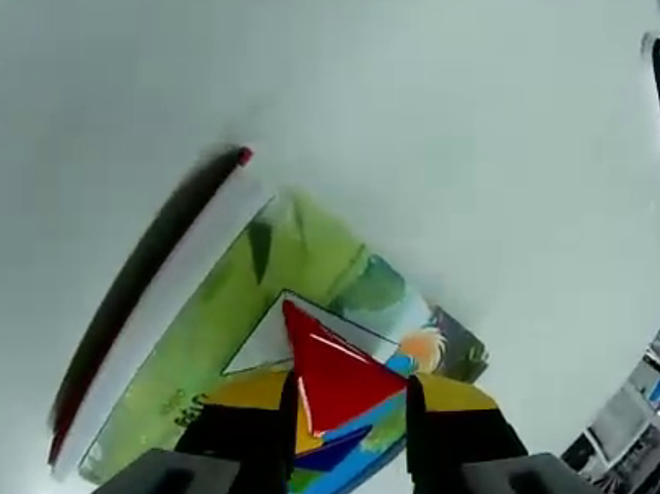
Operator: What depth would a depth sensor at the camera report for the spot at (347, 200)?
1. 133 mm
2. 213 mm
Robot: 1. 133 mm
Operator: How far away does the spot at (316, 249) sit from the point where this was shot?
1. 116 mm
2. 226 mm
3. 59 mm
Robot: 1. 116 mm
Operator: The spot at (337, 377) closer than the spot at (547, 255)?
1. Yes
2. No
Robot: 1. Yes
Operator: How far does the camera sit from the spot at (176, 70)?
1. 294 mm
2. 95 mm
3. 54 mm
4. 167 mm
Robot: 2. 95 mm
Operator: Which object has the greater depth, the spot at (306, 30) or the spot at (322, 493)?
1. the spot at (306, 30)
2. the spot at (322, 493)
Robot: 2. the spot at (322, 493)
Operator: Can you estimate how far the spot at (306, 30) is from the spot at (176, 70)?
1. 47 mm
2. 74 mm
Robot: 1. 47 mm
